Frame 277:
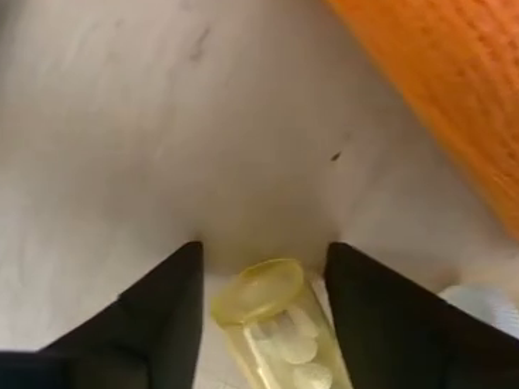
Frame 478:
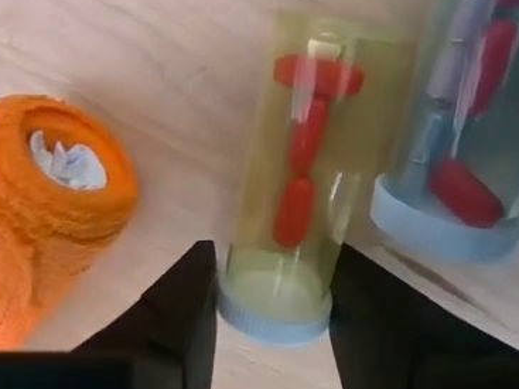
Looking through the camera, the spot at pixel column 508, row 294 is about 10 cm away.
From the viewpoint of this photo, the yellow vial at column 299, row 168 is 8 cm away.
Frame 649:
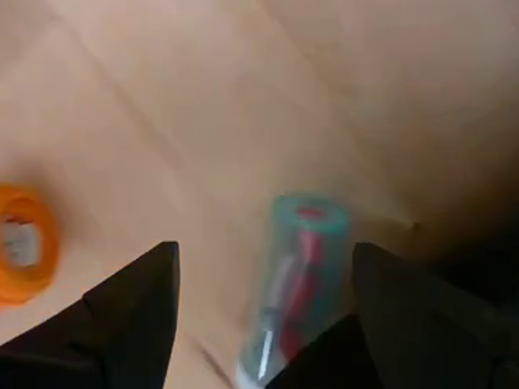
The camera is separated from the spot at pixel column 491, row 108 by 14 cm.
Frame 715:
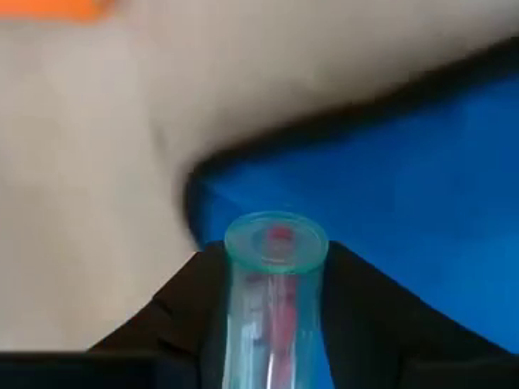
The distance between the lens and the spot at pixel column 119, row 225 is 27 cm.
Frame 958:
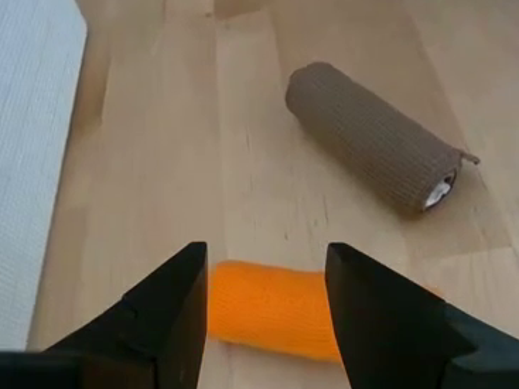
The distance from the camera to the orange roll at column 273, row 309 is 21 cm.
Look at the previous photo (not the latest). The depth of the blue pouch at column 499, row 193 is 21 cm.
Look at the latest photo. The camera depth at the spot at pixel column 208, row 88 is 35 cm.
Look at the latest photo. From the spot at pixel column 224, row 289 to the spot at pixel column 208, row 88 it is 19 cm.
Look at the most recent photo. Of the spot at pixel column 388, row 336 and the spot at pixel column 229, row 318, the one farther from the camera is the spot at pixel column 229, row 318.
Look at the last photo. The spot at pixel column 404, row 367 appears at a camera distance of 7 cm.
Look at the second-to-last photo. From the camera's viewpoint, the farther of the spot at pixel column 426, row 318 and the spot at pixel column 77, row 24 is the spot at pixel column 77, row 24.
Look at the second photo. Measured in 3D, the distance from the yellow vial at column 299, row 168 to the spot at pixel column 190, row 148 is 2 cm.
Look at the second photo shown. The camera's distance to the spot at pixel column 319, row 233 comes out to 9 cm.
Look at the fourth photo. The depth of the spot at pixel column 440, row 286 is 22 cm.
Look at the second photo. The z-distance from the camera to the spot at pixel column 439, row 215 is 8 cm.
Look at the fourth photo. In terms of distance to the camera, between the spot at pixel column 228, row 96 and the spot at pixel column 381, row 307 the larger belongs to the spot at pixel column 228, row 96.
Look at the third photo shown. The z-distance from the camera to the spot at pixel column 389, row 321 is 9 cm.
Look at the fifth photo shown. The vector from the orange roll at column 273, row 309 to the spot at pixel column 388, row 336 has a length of 14 cm.
